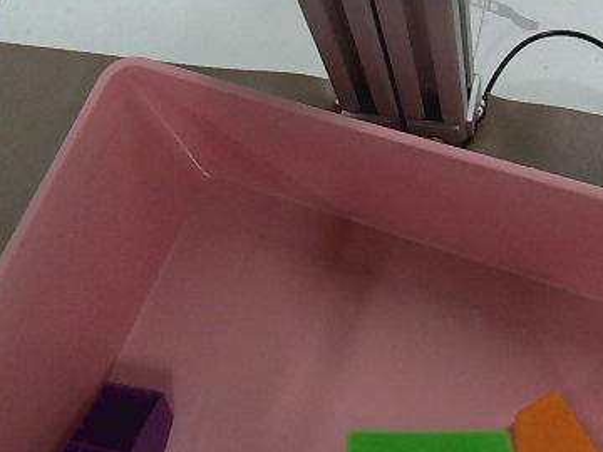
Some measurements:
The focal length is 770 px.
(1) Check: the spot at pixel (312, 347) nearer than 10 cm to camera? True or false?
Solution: false
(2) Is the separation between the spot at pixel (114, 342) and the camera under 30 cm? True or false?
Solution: false
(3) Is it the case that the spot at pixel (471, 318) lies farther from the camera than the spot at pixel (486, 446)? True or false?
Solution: true
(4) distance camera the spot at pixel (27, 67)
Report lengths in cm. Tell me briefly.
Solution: Maybe 46.8 cm.
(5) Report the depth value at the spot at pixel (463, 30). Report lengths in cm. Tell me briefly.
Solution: Estimated at 31.6 cm.
